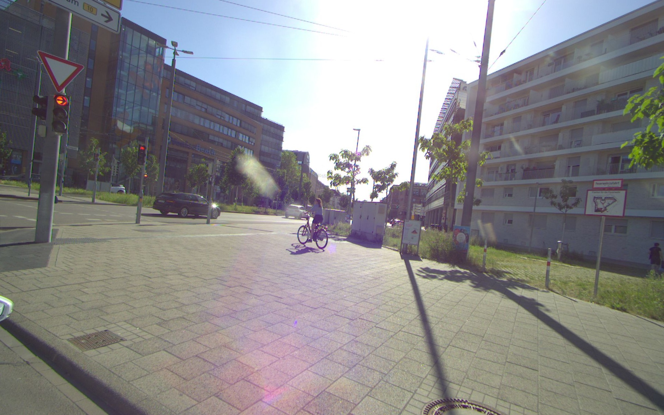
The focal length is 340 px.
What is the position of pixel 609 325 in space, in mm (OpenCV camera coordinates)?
(4441, 1690, 5485)

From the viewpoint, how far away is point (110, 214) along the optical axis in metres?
17.1

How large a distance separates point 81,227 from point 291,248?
22.7 ft

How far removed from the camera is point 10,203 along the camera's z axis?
1590 cm

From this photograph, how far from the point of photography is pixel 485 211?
44860 mm

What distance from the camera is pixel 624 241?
2961cm

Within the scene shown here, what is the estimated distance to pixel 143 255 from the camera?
7.28 m

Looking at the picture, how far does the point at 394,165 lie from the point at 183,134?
195 ft

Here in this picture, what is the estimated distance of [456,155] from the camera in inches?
558

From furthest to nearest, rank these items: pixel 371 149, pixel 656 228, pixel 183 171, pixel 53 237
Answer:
1. pixel 183 171
2. pixel 656 228
3. pixel 371 149
4. pixel 53 237

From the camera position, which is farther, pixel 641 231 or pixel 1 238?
pixel 641 231

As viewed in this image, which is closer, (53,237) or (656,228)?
(53,237)

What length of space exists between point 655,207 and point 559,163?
31.0ft

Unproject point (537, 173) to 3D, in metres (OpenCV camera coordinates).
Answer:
(22.10, -4.51, 37.00)

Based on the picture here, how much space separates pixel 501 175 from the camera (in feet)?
136

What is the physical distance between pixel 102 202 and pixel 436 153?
2296 cm

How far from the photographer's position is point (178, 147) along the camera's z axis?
7388 centimetres

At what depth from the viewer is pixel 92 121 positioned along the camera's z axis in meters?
60.0

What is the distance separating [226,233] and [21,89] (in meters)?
54.8

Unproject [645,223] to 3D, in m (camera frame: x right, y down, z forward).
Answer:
(25.90, 0.52, 28.31)

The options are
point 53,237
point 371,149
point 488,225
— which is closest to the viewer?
point 53,237

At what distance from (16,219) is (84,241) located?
5.21 m
